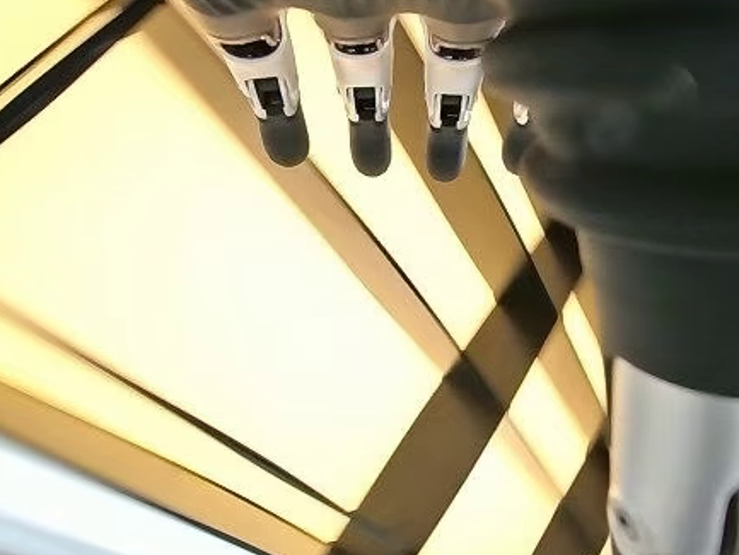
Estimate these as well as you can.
Range to the spot at (714, 53)?
Answer:
Roughly 0.047 m from the viewpoint.
So how far away from us is the spot at (733, 484) in this picture?
Answer:
I'd say 0.073 m.
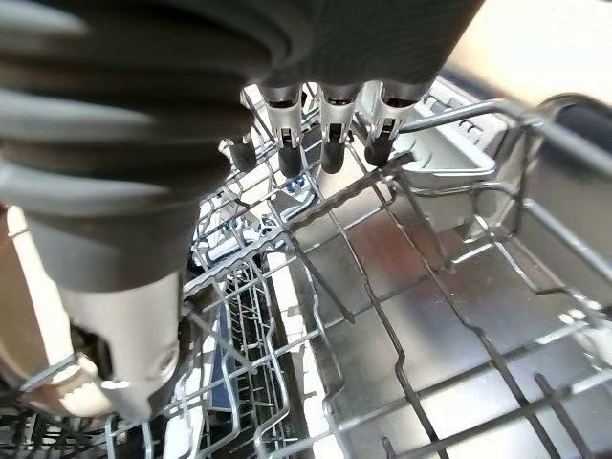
Range to the spot at (134, 265)?
Answer:
Roughly 0.061 m from the viewpoint.
So how far away from us is the spot at (203, 193) in this picture?
Answer:
I'd say 0.063 m.
